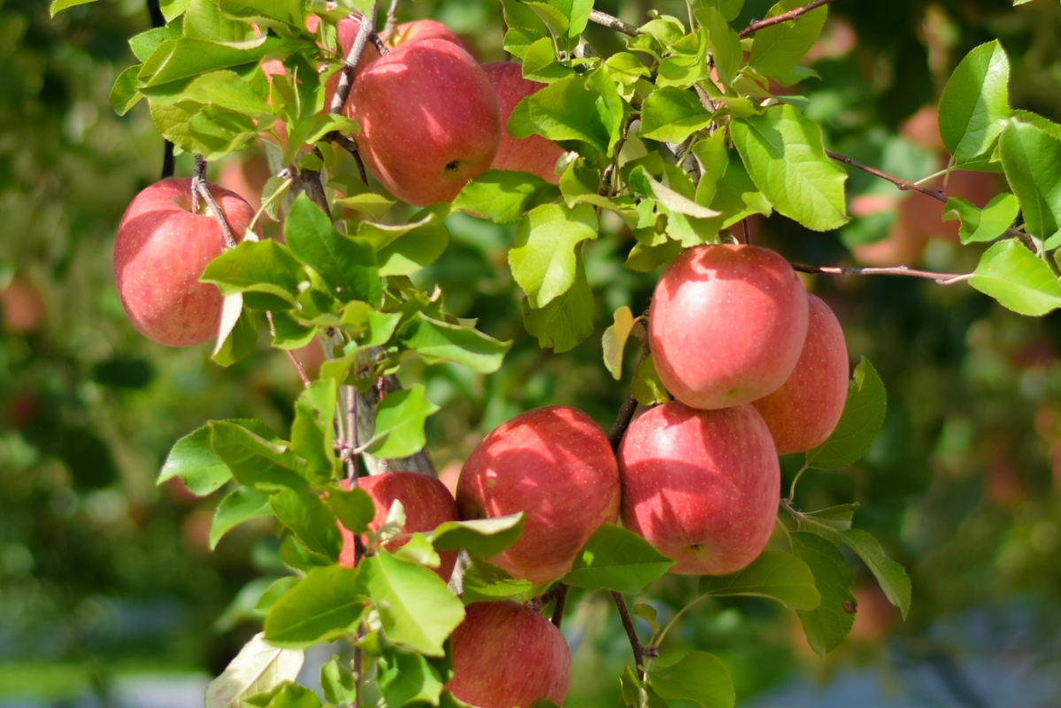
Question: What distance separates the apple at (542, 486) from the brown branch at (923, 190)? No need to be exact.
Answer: They're about 23 centimetres apart.

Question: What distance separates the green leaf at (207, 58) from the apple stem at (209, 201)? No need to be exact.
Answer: They're about 10 centimetres apart.

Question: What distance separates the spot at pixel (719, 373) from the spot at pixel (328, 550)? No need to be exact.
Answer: They're about 20 centimetres apart.

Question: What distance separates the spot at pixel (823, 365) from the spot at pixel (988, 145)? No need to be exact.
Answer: They're about 13 centimetres apart.

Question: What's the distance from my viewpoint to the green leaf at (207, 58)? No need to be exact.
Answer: Looks like 72 centimetres.

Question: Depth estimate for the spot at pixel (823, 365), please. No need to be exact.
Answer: It's 80 centimetres away.

